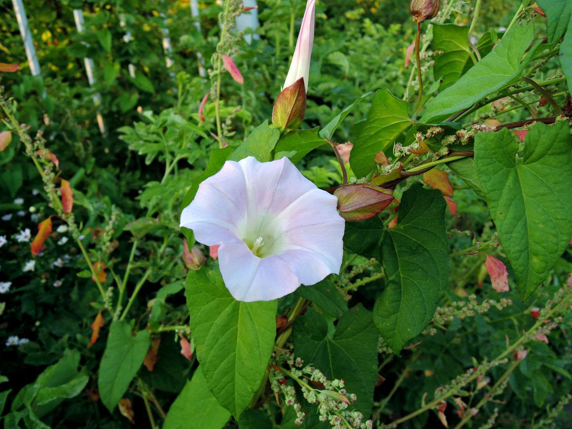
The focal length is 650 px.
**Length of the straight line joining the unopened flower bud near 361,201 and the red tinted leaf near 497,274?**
8.9 cm

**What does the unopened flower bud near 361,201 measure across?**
1.4 cm

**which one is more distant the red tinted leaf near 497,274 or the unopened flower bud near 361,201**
the red tinted leaf

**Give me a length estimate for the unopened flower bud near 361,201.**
2.1 cm

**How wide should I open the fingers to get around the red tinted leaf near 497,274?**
0.7 cm

